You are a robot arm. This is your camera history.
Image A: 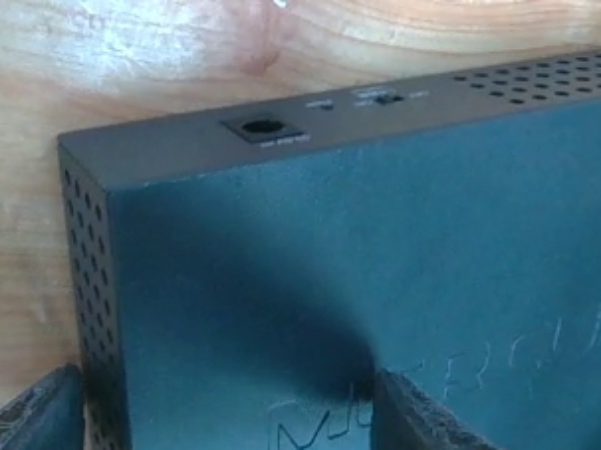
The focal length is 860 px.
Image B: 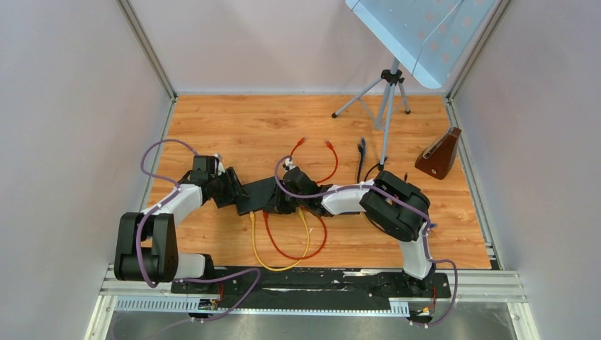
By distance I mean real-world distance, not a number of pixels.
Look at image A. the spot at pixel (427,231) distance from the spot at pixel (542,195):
24 millimeters
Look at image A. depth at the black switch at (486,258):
152 millimeters
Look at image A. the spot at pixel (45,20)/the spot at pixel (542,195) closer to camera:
the spot at pixel (45,20)
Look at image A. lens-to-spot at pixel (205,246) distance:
123 millimeters
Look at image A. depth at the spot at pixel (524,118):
145 millimeters
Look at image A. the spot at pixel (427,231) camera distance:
143 millimeters
